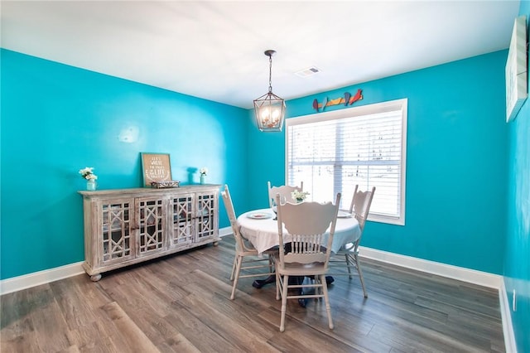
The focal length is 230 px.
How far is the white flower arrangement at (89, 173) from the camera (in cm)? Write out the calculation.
Edge pixels: (79, 170), (97, 178)
Physical span ≈ 24.1 cm
Span in the image = √((97 - 79)² + (178 - 170)²) = 20 px
Distance from the camera = focal length · physical span / span in the image = 230 · 24.1 / 20 = 277.1 cm
